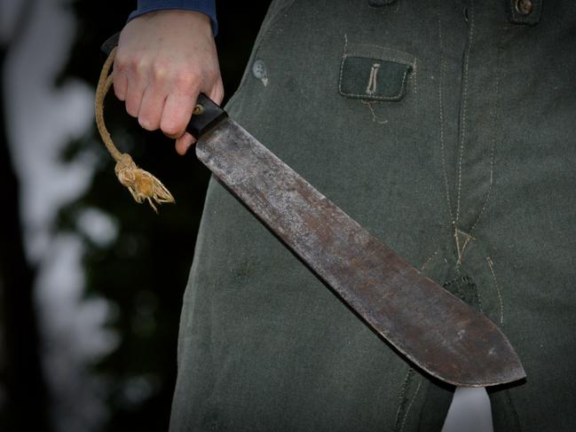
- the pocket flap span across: 5.3 cm
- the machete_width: 4.6 cm
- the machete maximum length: 37.7 cm
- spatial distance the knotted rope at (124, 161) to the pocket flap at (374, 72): 20.8 cm
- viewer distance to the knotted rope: 83.3 cm
